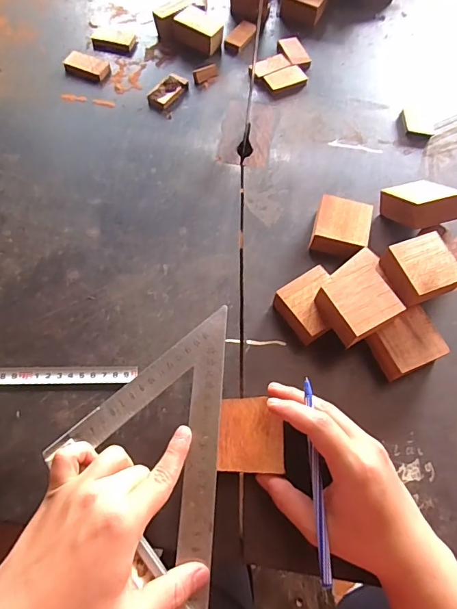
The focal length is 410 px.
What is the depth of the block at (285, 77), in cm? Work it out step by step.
Opposite edges: (264, 84), (305, 73)
True size across the view ≈ 5.6 cm
Size in the image = √((305 - 264)² + (84 - 73)²) = 42 px
Depth = focal length × true size / size in the image = 410 × 5.6 / 42 = 54.7 cm
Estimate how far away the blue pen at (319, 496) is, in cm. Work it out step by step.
Opposite edges: (307, 377), (327, 590)
True size across the view ≈ 15.7 cm
Size in the image = √((327 - 307)² + (590 - 377)²) = 214 px
Depth = focal length × true size / size in the image = 410 × 15.7 / 214 = 30.1 cm
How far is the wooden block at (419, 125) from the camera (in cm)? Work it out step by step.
Opposite edges: (403, 123), (432, 123)
True size across the view ≈ 3.9 cm
Size in the image = 432 - 403 = 29 px
Depth = focal length × true size / size in the image = 410 × 3.9 / 29 = 55.1 cm
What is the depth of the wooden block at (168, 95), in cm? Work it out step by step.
Opposite edges: (152, 108), (183, 77)
True size across the view ≈ 5.6 cm
Size in the image = √((183 - 152)² + (108 - 77)²) = 44 px
Depth = focal length × true size / size in the image = 410 × 5.6 / 44 = 52.2 cm
